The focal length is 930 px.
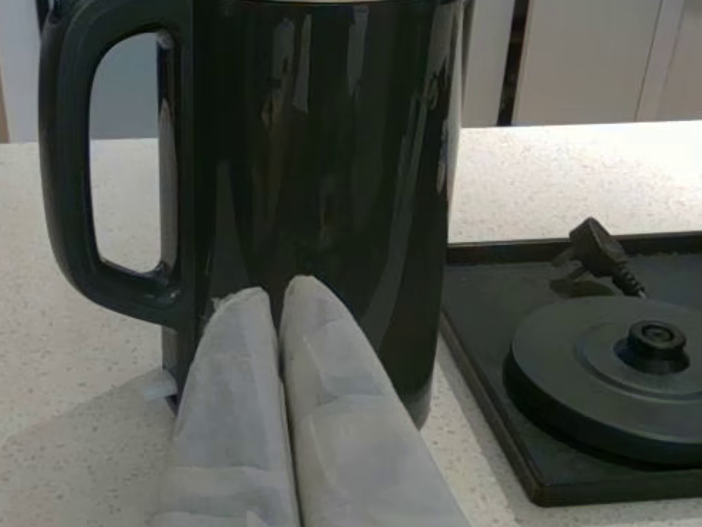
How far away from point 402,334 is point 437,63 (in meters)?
0.124

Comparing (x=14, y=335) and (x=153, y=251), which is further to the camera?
(x=153, y=251)

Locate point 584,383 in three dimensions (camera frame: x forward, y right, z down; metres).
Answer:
(0.511, 0.120, 0.065)

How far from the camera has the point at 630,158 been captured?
0.859 metres

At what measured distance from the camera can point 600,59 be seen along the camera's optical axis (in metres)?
2.349

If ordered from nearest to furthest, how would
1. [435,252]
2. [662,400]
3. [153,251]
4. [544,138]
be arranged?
[435,252] < [662,400] < [153,251] < [544,138]

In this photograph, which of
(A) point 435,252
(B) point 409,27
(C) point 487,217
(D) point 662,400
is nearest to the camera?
(B) point 409,27

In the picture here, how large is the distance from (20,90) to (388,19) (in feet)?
6.382

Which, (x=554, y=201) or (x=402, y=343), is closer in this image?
(x=402, y=343)

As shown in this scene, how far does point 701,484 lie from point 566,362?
0.321 ft

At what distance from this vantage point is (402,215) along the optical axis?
41.7cm

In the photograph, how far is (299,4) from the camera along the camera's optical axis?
1.191ft

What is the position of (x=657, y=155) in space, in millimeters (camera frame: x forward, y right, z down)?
(867, 256, -88)

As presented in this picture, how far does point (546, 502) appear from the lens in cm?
44.8

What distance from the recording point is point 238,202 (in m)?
0.406

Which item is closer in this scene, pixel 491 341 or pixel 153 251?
pixel 491 341

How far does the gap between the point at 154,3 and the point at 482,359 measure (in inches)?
11.25

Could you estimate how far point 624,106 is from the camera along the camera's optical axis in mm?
2420

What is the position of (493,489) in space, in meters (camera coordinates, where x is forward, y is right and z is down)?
(0.457, 0.068, 0.110)

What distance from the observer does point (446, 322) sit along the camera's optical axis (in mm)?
589

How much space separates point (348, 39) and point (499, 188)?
0.440 m

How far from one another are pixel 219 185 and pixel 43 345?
0.196 meters

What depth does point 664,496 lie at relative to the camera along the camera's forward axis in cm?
46.0
